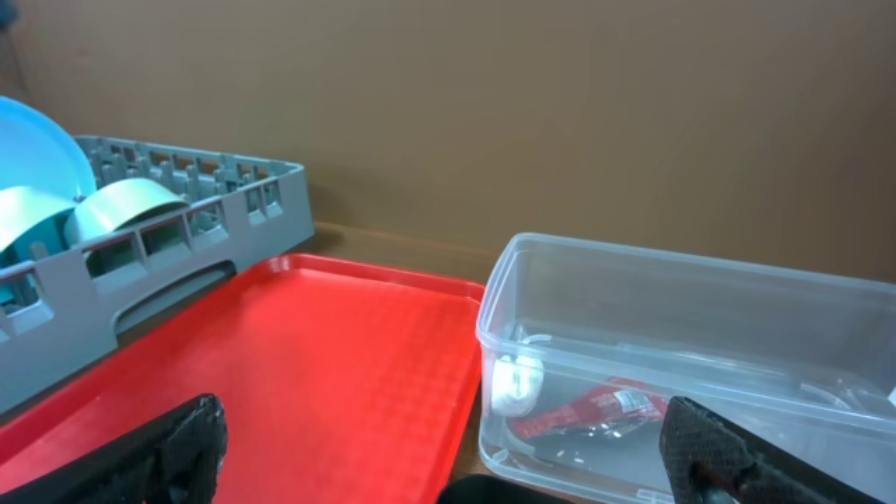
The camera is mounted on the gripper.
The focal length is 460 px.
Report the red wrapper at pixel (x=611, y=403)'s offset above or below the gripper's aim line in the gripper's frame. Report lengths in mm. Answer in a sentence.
The TCP, moving up or down in the gripper frame to center on the red wrapper at pixel (x=611, y=403), needs to go 139 millimetres down.

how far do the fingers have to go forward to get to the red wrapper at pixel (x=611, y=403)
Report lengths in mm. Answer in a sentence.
In the pointing direction, the distance still to close between the jaws and the red wrapper at pixel (x=611, y=403) is 153 millimetres.

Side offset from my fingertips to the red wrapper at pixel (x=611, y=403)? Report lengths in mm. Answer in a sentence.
The TCP must translate sideways to align with the red wrapper at pixel (x=611, y=403), by 107 millimetres right.

